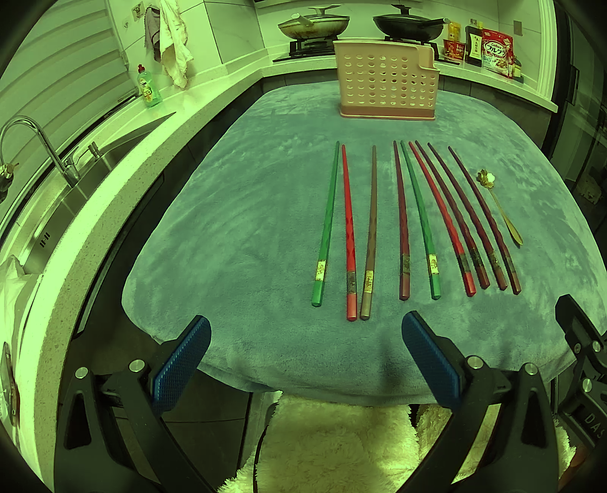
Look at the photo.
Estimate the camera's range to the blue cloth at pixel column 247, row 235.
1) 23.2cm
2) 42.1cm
1)
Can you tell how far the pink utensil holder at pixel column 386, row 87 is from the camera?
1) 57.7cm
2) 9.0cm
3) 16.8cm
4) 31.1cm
4)
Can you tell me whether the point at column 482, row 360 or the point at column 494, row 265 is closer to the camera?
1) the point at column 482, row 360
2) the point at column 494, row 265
1)
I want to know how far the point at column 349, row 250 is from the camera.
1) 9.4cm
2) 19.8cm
2)
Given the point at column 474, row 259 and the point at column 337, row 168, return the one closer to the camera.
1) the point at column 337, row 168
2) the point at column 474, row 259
2)
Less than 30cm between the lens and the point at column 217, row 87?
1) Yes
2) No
2)
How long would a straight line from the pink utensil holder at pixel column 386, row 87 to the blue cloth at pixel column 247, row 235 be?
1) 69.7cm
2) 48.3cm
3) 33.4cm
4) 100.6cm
3)
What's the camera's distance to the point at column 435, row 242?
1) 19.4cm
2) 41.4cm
1)
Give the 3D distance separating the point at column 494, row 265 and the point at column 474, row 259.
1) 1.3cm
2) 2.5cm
2)
